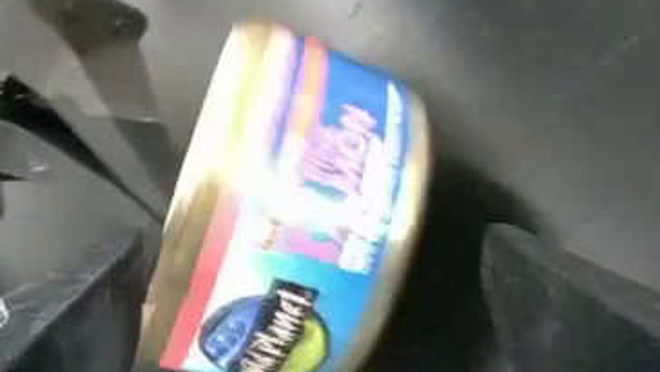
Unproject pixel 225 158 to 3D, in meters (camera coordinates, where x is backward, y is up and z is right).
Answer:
(-0.112, 0.005, -0.020)

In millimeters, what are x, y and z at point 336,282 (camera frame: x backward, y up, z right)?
(-121, -19, 1)

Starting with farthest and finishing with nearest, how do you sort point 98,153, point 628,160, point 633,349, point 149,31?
point 149,31
point 98,153
point 628,160
point 633,349

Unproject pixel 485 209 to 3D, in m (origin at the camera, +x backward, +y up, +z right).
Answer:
(-0.160, -0.006, 0.040)

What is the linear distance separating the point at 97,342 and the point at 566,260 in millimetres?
69

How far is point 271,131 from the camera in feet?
0.38

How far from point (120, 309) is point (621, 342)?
0.07 m

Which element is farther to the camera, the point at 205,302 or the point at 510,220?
the point at 510,220

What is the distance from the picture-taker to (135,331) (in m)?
0.10

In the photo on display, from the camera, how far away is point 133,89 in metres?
0.18

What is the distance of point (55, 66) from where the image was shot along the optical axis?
16.2 centimetres

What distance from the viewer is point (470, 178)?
166mm

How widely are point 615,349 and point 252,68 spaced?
0.08 meters

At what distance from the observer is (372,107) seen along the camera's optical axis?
0.419 ft

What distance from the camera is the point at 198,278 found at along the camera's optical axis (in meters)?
0.12

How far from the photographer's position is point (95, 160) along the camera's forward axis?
0.568 ft

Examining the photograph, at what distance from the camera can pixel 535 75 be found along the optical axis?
0.17m

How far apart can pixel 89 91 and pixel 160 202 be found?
3.8 cm

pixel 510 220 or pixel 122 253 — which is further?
pixel 510 220

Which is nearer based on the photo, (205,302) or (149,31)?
(205,302)

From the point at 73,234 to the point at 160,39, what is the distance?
122mm

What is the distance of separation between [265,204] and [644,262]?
0.268 ft

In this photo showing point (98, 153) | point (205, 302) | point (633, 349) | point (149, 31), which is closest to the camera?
point (633, 349)
